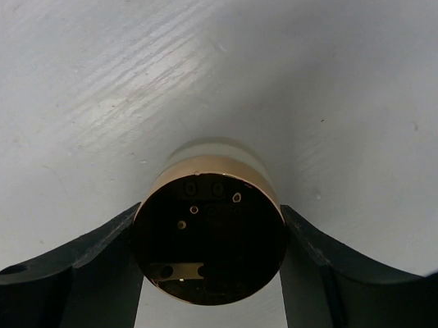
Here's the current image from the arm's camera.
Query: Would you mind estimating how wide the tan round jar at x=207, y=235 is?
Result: 5.3 centimeters
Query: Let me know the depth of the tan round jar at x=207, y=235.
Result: 11.5 centimeters
